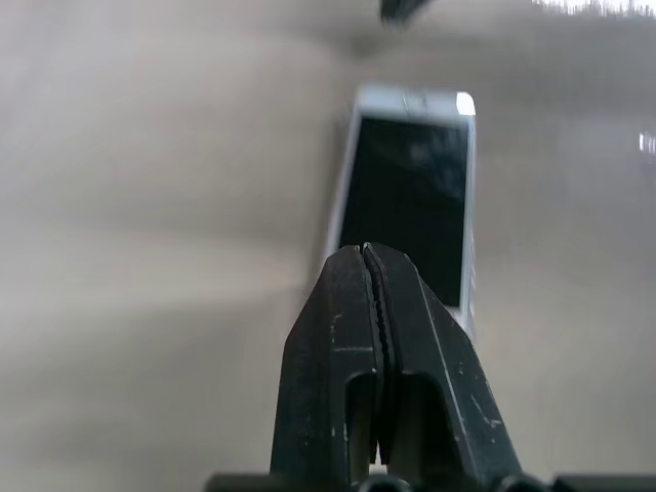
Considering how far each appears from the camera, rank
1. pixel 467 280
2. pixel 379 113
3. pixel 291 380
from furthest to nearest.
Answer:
pixel 379 113 > pixel 467 280 > pixel 291 380

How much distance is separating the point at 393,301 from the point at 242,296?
9.6cm

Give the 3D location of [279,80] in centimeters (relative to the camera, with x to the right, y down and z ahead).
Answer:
(-2.5, -8.7, 20.9)

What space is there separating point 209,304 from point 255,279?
2.0cm

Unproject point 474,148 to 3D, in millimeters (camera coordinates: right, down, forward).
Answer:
(68, -46, 187)

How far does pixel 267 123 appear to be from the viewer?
7.71 inches

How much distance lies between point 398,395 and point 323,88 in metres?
0.178

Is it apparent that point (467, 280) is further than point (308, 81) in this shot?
No

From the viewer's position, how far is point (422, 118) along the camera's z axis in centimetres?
19.3

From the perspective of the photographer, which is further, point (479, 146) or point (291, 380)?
point (479, 146)

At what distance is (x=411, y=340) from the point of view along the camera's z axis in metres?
0.063

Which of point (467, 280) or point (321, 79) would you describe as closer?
point (467, 280)

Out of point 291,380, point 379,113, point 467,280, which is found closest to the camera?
point 291,380

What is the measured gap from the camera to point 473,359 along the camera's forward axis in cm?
6.3

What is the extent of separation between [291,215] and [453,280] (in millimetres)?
71

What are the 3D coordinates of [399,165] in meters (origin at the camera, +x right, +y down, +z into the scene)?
(0.032, -0.036, 0.180)

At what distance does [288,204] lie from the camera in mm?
174

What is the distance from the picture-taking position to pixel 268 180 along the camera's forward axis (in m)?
0.180

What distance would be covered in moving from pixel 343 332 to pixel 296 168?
0.130m

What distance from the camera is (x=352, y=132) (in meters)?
0.191

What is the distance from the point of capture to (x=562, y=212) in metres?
0.172

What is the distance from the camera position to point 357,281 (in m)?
0.074

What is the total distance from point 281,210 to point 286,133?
43mm
